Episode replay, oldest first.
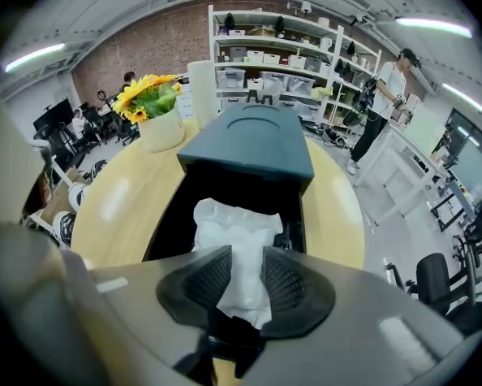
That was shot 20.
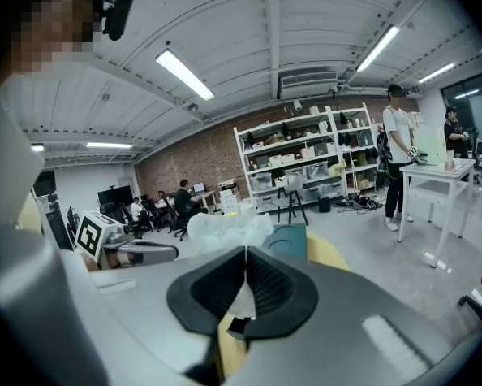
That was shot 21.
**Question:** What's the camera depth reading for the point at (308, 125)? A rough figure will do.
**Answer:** ~252 centimeters.

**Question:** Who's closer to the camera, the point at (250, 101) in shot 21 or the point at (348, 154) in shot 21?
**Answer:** The point at (348, 154) in shot 21.

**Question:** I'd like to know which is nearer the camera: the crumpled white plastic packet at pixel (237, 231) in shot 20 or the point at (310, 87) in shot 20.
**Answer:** The crumpled white plastic packet at pixel (237, 231) in shot 20.

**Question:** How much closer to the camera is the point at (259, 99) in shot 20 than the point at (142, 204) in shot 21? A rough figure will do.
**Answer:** 182 centimeters.

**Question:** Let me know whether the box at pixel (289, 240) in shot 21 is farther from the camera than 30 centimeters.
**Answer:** Yes.

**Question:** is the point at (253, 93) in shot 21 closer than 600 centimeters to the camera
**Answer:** Yes.

